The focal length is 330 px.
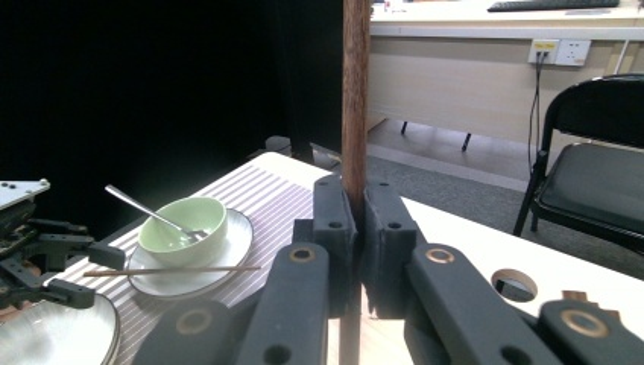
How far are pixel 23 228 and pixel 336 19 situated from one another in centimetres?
129.5

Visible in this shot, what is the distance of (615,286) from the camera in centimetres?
37.7

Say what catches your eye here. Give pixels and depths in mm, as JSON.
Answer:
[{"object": "brown chopstick", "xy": [354, 92], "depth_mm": 90}]

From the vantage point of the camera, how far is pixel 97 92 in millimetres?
1195

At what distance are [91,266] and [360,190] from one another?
579 mm

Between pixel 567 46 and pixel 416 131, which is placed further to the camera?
pixel 416 131

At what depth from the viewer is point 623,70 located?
1.087 metres

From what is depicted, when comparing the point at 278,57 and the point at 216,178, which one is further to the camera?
the point at 216,178

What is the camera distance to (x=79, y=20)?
1093 millimetres

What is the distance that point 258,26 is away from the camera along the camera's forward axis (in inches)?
63.60

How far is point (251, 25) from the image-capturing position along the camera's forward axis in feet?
5.367

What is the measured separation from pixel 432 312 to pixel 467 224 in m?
0.473

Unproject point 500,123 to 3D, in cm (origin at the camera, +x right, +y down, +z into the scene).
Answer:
(79.3, -25.3, 145.3)

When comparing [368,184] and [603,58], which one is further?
[603,58]

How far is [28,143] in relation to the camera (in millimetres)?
1081

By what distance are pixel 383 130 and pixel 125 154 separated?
60.79 inches

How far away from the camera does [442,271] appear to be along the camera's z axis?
6.6 centimetres

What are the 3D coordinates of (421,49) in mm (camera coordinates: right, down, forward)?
(461, -605, 1512)
